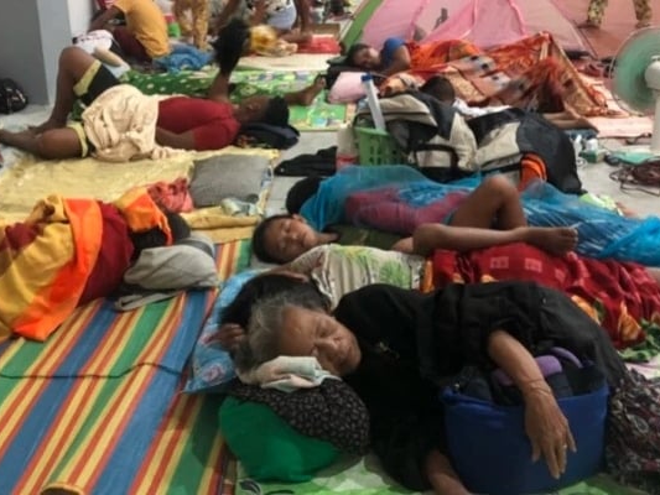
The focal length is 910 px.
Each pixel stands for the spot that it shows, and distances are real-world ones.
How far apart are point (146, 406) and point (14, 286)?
25.2 inches

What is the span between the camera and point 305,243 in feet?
9.18

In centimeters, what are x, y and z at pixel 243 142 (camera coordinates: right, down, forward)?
(-41, -50, 435)

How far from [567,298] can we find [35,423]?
1313mm

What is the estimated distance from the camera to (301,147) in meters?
4.39

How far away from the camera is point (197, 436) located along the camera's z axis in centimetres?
216

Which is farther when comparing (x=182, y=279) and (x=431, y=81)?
(x=431, y=81)

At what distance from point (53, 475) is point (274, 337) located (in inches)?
22.6

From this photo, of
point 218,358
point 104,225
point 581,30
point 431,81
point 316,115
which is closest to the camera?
point 218,358

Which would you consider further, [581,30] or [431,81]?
[581,30]

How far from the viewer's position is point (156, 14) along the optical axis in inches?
243

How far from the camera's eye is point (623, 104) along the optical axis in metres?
3.96

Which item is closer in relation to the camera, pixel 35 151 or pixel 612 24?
pixel 35 151

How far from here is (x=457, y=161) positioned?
10.7 feet

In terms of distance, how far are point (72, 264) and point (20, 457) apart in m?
0.73

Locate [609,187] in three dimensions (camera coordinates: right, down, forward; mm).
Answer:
(1149, -247, 3695)

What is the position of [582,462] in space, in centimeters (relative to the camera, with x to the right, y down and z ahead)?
(53, 45, 189)

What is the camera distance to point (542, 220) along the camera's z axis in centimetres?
270

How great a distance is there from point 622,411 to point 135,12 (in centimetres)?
503

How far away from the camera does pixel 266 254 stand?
2849 mm

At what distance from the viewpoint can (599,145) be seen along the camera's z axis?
4.21 metres

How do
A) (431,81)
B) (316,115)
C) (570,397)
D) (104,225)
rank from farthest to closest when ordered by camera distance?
(316,115), (431,81), (104,225), (570,397)

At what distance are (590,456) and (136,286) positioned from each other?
1.51 meters
